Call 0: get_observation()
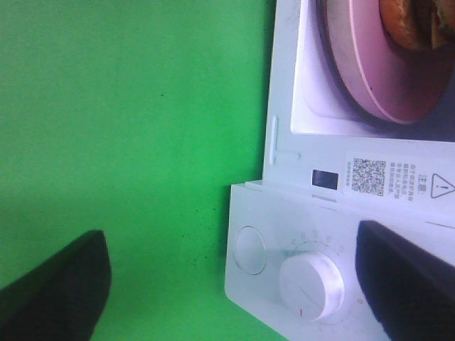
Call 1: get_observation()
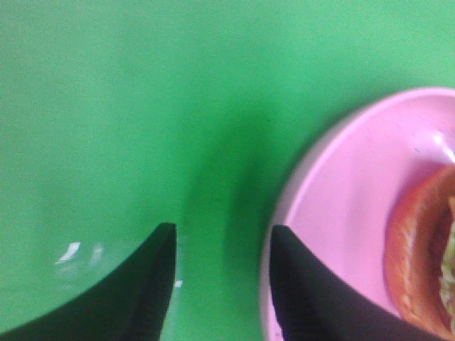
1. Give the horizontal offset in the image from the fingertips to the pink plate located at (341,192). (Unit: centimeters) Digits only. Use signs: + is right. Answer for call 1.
6.5
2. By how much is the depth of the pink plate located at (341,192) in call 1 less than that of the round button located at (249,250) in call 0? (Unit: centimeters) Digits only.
7.2
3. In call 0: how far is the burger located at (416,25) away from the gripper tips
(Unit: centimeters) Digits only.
28.8
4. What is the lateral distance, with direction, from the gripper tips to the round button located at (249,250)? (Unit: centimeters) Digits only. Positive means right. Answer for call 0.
1.9
